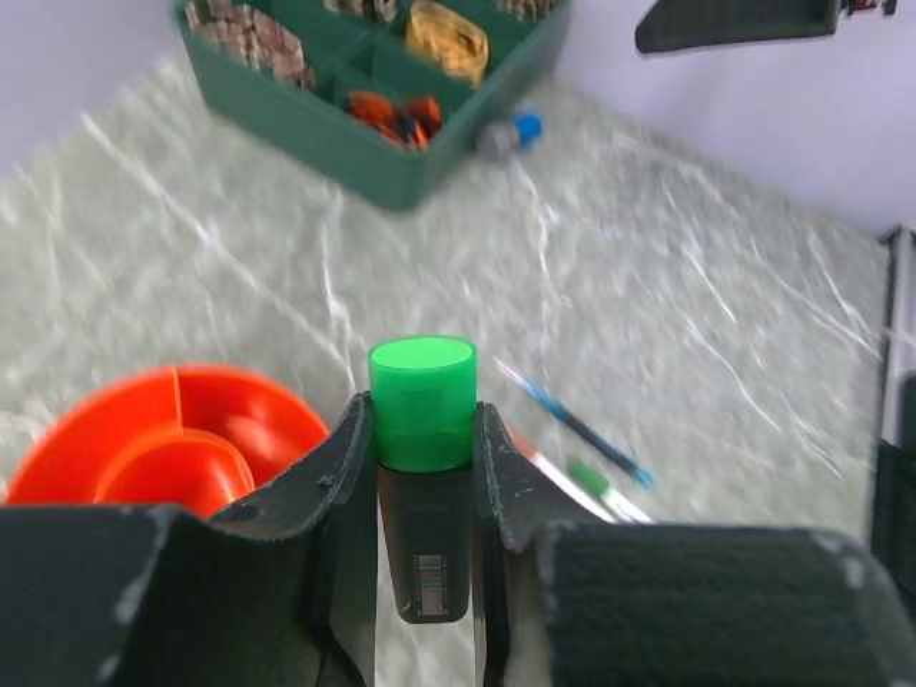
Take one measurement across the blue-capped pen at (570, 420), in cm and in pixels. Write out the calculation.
Physical size ≈ 14.5 cm
Endpoints: (494, 359), (652, 486)
Size in pixels = √((652 − 494)² + (486 − 359)²) = 203 px
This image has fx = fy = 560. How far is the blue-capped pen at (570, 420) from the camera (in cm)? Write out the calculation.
Distance from the camera = focal length × physical size ÷ size in pixels = 560 × 14.5 ÷ 203 = 40.0 cm
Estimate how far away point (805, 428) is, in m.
0.45
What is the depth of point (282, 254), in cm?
43.5
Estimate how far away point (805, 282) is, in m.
0.53
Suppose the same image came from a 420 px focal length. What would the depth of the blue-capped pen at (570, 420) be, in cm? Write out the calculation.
Distance from the camera = focal length × physical size ÷ size in pixels = 420 × 14.5 ÷ 203 = 30.0 cm
